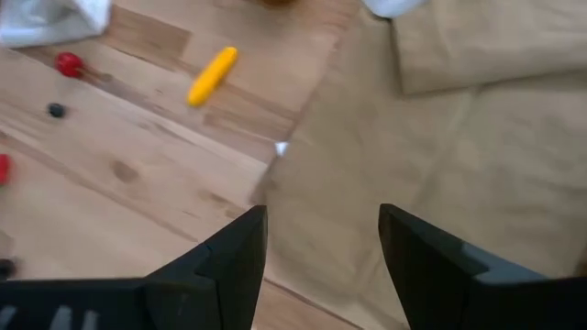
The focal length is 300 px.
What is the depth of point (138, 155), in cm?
29.2
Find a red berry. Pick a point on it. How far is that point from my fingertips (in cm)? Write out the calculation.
Where the fingertips would meet: pixel (327, 216), depth: about 10.9 cm
Red berry: pixel (68, 62), depth: about 29.9 cm
Ahead = object depth - fingertip depth = 29.9 - 10.9 = 19.0 cm
Right of the fingertips: about -24.4 cm
Down from the fingertips: about -12.3 cm
Distance = sqrt(ahead^2 + right^2 + down^2) = sqrt(19.0^2 + (-24.4)^2 + (-12.3)^2) = 33.3 cm
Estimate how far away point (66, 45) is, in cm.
32.0
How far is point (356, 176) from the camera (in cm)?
24.2
